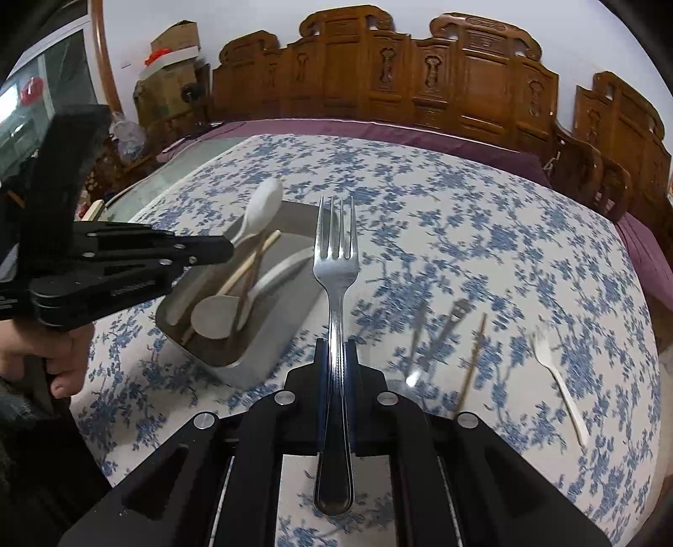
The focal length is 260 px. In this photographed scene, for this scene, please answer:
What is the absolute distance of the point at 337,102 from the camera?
110.2cm

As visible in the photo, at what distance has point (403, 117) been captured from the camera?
1001mm

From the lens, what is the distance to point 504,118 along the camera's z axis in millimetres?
773

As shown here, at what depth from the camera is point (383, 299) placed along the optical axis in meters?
0.27

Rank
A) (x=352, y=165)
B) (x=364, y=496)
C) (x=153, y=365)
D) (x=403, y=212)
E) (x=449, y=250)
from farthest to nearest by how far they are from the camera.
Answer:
(x=352, y=165), (x=403, y=212), (x=449, y=250), (x=153, y=365), (x=364, y=496)

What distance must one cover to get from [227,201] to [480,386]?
18.63 inches

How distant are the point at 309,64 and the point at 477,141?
965 millimetres

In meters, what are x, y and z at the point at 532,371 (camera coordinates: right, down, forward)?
(0.198, 0.088, 0.193)

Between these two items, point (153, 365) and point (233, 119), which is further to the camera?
point (233, 119)

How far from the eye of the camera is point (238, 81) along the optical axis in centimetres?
124.9

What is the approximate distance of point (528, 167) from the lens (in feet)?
2.37

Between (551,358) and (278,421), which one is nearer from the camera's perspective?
(278,421)

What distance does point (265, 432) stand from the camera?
0.06m

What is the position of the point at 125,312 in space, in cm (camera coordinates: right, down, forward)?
(-30.3, 4.1, 28.4)

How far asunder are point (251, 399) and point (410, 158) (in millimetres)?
529

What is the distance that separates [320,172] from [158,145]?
1600 mm

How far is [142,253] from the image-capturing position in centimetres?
11.4
